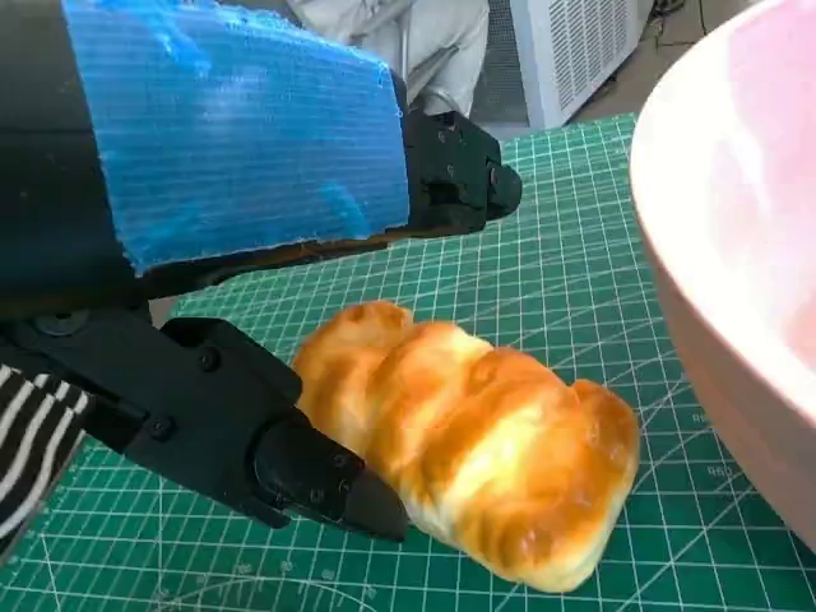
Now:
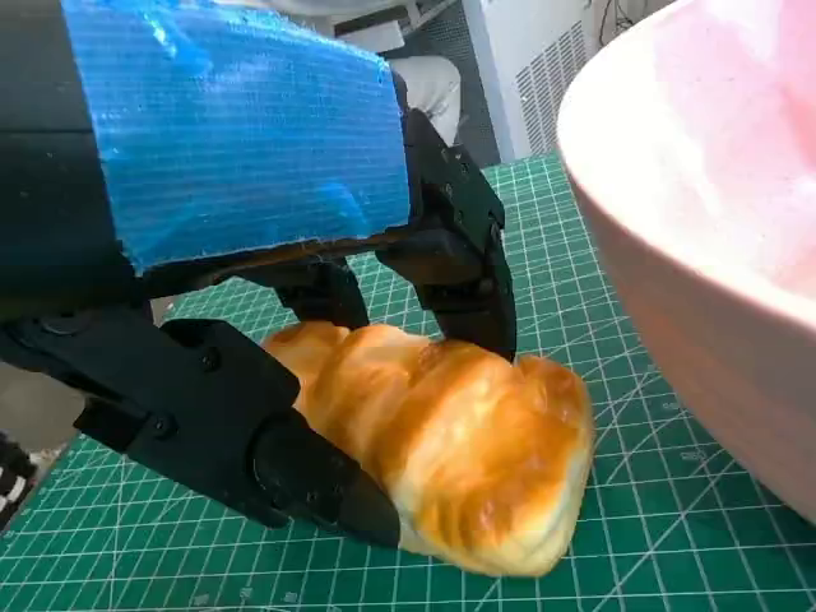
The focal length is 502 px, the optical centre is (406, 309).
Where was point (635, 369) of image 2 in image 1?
[667, 375]
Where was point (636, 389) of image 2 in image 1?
[667, 397]
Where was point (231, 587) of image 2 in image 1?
[272, 560]
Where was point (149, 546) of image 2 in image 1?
[192, 513]
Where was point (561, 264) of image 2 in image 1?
[597, 253]
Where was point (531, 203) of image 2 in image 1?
[568, 180]
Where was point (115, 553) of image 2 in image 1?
[160, 517]
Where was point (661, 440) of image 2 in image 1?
[688, 452]
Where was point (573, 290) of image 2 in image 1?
[608, 283]
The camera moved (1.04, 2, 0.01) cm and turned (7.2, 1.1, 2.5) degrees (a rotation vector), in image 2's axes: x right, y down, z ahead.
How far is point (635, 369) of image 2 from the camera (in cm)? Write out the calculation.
Match in image 1: (667, 375)
Lens distortion: small
Without the rotation = (667, 375) rotated by (-7.2, -1.1, -2.5) degrees = (665, 428)
Disparity in y = 428 - 369 = 59 px
Pixels from centre = 428 - 309 = 119 px
Depth = (focal length * move down - pixels from centre * move ahead) / disparity = (502 * 2 - 119 * 0.01) / 59 = (1004 - 1.19) / 59 = 1002.81 / 59 = 17.0 cm
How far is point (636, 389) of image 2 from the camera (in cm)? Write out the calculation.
Match in image 1: (667, 397)
Lens distortion: small
Without the rotation = (667, 397) rotated by (-7.2, -1.1, -2.5) degrees = (667, 451)
Disparity in y = 451 - 389 = 62 px
Pixels from centre = 451 - 309 = 142 px
Depth = (focal length * move down - pixels from centre * move ahead) / disparity = (502 * 2 - 142 * 0.01) / 62 = (1004 - 1.42) / 62 = 1002.58 / 62 = 16.2 cm
